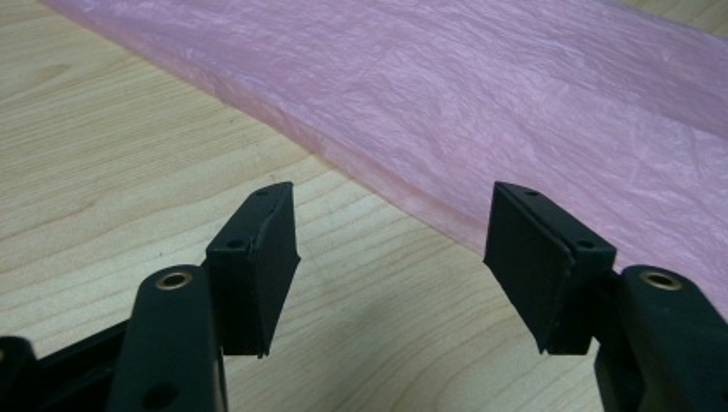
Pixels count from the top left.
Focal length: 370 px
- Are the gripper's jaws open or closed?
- Open
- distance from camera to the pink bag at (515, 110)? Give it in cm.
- about 19 cm
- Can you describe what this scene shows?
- A black two-fingered gripper reaches over a light surface with a wood-grain pattern. A crinkled sheet of thin pinkish-purple plastic, possibly a bag, is spread across the top of the view.
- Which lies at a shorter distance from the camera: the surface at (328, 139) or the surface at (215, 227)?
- the surface at (215, 227)
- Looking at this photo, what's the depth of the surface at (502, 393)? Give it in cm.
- about 12 cm
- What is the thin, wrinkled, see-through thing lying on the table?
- It looks like a pink plastic bag or sheet.
